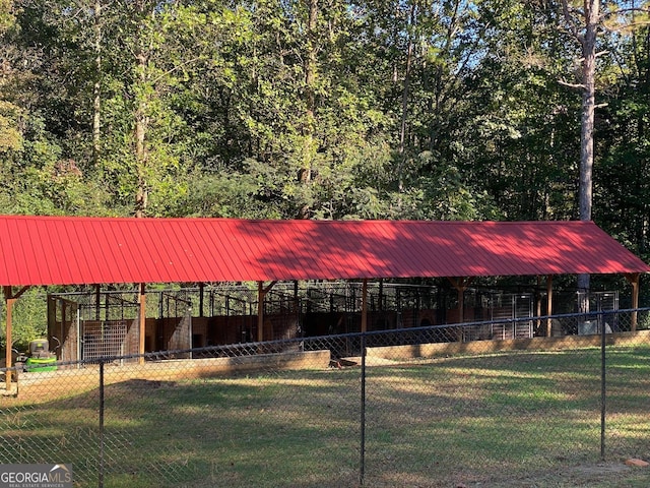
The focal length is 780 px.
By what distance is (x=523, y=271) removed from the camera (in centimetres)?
2241

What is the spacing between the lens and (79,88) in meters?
31.9

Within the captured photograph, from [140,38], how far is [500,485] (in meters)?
24.5

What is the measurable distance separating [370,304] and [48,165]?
1354 cm

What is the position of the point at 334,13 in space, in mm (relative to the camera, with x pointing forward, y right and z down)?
(32719, 406, -9681)

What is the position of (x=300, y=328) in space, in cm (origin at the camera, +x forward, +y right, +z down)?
(2111, -68, 230)

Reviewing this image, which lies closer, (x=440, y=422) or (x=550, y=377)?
(x=440, y=422)

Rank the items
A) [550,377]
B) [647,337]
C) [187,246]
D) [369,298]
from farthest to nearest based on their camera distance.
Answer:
[369,298]
[647,337]
[187,246]
[550,377]

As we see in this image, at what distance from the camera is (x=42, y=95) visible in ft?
110

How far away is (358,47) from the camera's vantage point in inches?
1373

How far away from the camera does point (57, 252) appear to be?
60.2ft

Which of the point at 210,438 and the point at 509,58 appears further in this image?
the point at 509,58

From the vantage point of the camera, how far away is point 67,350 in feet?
57.3

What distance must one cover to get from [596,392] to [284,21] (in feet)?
78.3

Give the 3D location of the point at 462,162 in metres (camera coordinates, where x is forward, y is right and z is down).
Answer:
(37.94, 6.72, -3.99)

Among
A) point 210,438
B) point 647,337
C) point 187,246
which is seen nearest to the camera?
point 210,438

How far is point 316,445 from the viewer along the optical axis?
10.3 m

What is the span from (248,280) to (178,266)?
1.73 metres

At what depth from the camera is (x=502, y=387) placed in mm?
14492

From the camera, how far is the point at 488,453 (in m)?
9.70

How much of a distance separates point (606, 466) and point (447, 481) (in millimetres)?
2027

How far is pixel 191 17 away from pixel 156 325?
542 inches
